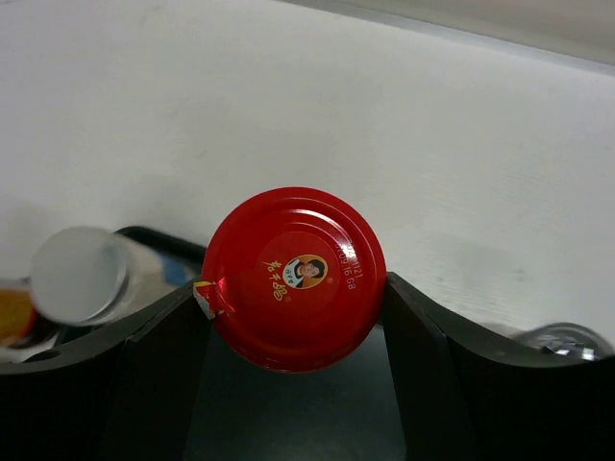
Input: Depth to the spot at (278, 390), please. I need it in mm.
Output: 345mm
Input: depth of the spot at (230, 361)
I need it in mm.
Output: 352mm
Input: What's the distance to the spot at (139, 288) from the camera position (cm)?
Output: 25.5cm
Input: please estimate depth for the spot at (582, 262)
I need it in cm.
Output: 36.4cm
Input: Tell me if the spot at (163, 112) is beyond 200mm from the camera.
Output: yes
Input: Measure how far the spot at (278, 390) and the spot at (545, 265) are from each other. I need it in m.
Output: 0.283m
